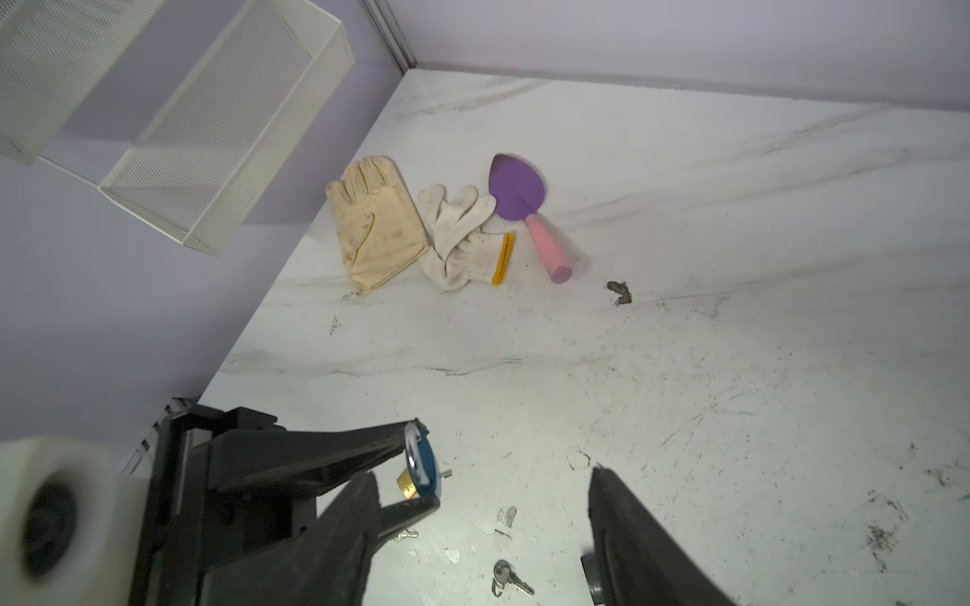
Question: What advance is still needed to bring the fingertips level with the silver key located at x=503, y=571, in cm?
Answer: About 11 cm along the axis.

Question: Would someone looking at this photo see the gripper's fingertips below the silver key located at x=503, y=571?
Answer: No.

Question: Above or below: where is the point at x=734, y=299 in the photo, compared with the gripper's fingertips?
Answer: In the photo, the point at x=734, y=299 is above the gripper's fingertips.

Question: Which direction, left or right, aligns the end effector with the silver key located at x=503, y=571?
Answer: Going by the photo, right.

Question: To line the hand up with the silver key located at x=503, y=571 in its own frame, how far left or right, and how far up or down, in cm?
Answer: Move the gripper 3 cm to the right and 28 cm down.

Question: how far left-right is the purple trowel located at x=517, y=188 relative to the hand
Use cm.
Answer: About 6 cm to the right, I think.

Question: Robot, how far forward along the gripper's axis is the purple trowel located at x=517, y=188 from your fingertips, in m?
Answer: 0.41 m or so.

